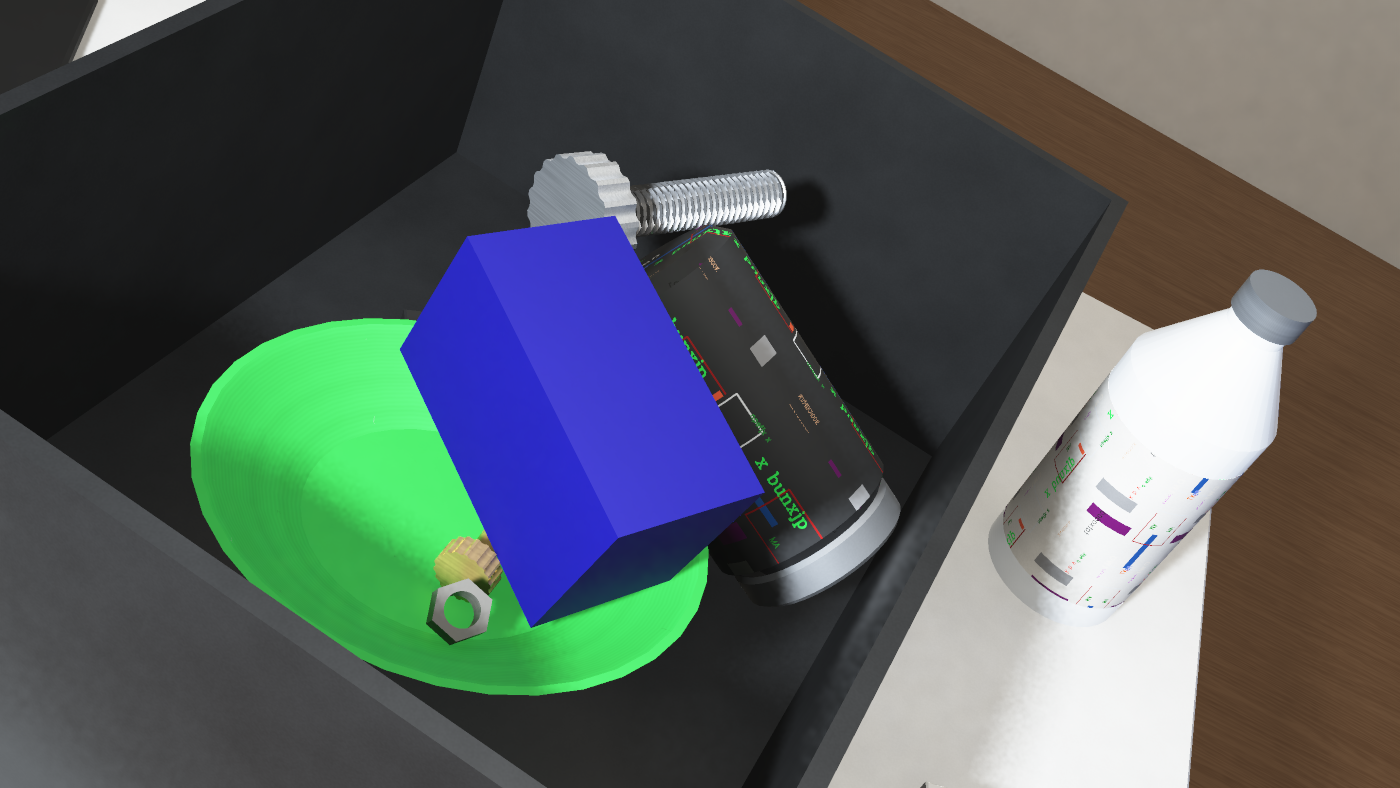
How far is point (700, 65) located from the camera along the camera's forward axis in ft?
2.202

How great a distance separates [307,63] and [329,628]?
0.846 feet

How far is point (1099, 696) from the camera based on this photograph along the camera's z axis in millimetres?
660

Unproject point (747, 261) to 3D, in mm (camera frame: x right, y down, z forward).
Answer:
(18, -50, 557)

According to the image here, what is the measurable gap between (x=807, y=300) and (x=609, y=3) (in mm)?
167

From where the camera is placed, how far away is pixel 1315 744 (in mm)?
1915

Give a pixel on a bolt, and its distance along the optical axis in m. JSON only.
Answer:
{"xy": [652, 204], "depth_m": 0.554}

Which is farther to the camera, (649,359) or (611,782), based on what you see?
(611,782)

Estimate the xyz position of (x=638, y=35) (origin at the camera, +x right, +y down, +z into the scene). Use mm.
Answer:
(-28, -164, 677)

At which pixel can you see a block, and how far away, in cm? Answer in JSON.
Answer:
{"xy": [575, 415], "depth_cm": 40.5}

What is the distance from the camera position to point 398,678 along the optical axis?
1.759 ft

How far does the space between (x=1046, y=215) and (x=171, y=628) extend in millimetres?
414

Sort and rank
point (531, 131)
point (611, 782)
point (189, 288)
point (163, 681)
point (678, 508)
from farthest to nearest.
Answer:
1. point (531, 131)
2. point (189, 288)
3. point (611, 782)
4. point (678, 508)
5. point (163, 681)

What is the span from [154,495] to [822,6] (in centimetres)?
245.7

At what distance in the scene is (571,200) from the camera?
1.754 feet

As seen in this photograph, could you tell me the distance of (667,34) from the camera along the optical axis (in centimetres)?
67.0

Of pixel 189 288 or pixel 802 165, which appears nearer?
pixel 189 288

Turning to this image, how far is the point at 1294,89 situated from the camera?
9.315 ft

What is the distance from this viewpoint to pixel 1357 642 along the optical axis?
209.0 centimetres
